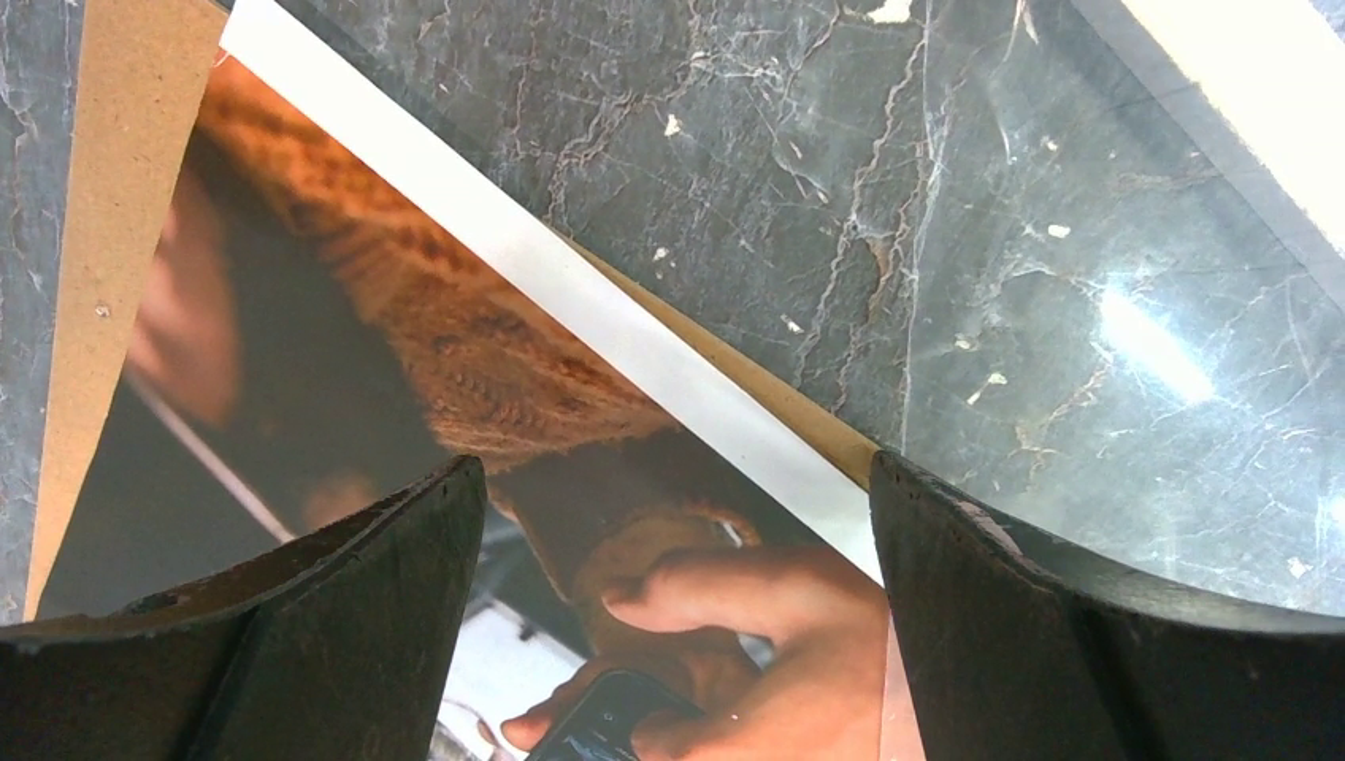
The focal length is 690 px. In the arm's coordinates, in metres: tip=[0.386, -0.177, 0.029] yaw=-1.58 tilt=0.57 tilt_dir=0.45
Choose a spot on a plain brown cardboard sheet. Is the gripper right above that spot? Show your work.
Plain brown cardboard sheet: at (151, 40)
Where the gripper would land: (689, 441)
Offset right in the image ≈ -0.124 m
Offset up in the image ≈ 0.088 m
Image right, in the arm's axes = (cos(yaw), sin(yaw)) = (cos(-1.58), sin(-1.58)) = (-0.009, -1.000)
Image up, in the arm's axes = (-sin(yaw), cos(yaw)) = (1.000, -0.009)
Move = offset right × image right + offset up × image up = -0.124 × (-0.009, -1.000) + 0.088 × (1.000, -0.009) = (0.089, 0.123) m
New position = tip + move = (0.386, -0.177) + (0.089, 0.123) = (0.475, -0.054) m
Distance to move = √(0.089² + 0.123²) = 0.152 m
Lined up (within 0.02 m)? 0.152 ≥ 0.02, so no
